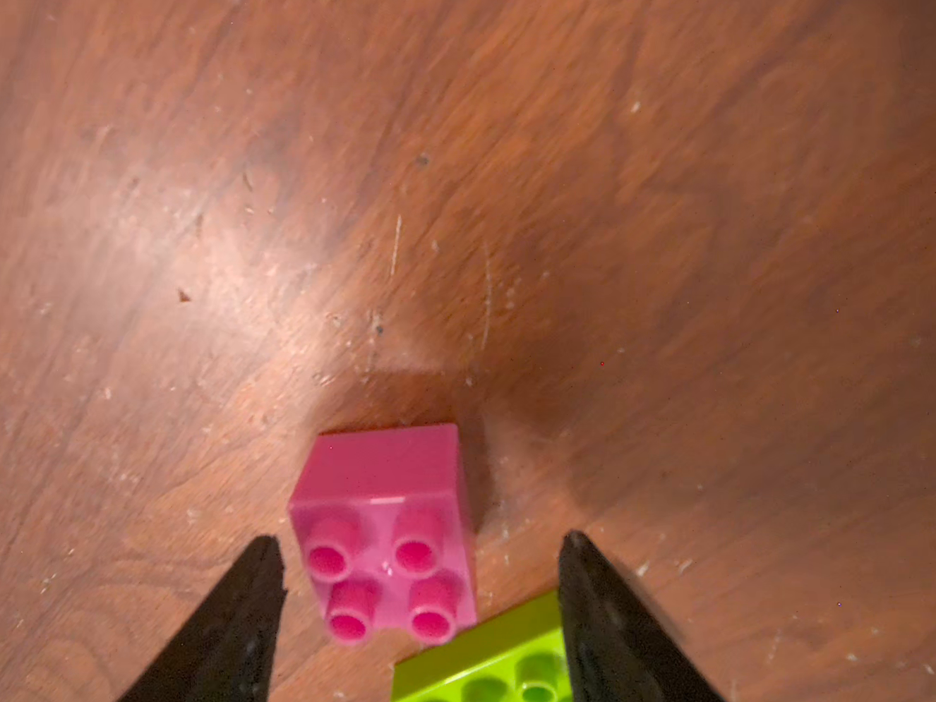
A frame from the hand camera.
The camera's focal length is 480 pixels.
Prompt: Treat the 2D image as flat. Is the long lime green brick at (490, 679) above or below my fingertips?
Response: In the 2D image, the long lime green brick at (490, 679) is below the fingertips.

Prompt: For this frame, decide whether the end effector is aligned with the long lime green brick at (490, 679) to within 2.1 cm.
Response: no

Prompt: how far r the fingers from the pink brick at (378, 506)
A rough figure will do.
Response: 2 cm away.

